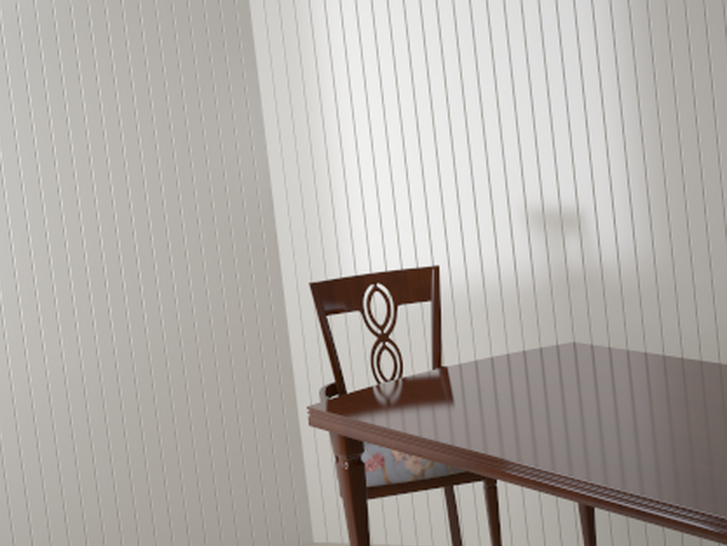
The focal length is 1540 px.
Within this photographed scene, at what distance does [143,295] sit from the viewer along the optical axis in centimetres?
462

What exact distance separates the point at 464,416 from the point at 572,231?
143 centimetres

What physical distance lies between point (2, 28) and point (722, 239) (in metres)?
2.10

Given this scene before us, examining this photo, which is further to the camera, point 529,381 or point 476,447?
point 529,381

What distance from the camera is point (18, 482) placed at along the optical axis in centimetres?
446

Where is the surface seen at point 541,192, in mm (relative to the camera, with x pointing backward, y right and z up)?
(-4409, 512, 231)

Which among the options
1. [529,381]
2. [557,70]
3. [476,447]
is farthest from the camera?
[557,70]

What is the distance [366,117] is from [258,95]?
377mm

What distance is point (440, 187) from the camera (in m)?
4.55

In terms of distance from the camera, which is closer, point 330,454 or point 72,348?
point 72,348

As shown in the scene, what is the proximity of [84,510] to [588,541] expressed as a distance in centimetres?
161

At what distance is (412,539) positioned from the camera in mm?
4795

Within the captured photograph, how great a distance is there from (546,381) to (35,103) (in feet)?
6.14

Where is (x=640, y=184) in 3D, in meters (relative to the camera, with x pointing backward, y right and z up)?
(-4.27, 0.77, 0.25)

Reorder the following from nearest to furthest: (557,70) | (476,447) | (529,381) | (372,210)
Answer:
(476,447)
(529,381)
(557,70)
(372,210)

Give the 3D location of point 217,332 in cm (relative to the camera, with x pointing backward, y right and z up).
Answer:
(-475, -45, -18)

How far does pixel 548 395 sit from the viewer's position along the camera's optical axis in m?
3.17

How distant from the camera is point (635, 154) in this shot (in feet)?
14.0

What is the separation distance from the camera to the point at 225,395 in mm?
4776

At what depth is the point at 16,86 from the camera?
14.4 feet

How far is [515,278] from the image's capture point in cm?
449

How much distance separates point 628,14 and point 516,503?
1.48 meters

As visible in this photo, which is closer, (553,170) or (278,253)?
(553,170)
